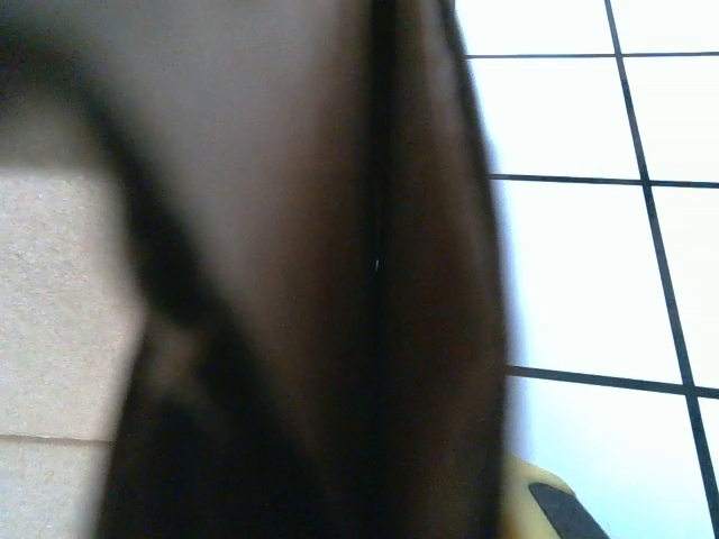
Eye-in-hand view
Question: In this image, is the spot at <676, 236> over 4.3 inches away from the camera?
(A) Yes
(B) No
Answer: A

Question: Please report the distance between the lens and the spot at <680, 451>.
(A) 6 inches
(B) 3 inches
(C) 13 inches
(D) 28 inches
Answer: A

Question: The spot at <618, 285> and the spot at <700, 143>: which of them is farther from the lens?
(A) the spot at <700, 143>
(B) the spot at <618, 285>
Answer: A

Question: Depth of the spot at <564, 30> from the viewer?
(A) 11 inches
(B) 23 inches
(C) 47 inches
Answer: A

